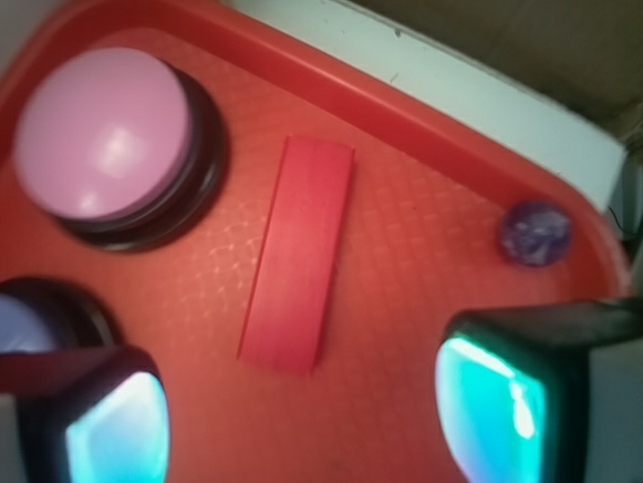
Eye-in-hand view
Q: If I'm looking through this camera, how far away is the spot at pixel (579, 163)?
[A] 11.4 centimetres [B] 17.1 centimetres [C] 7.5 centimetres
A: [B] 17.1 centimetres
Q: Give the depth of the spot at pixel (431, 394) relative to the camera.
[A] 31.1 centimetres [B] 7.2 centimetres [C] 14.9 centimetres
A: [C] 14.9 centimetres
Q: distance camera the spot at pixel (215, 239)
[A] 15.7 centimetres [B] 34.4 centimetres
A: [A] 15.7 centimetres
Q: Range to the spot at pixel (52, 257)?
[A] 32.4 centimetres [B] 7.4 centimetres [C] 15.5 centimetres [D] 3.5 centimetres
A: [C] 15.5 centimetres
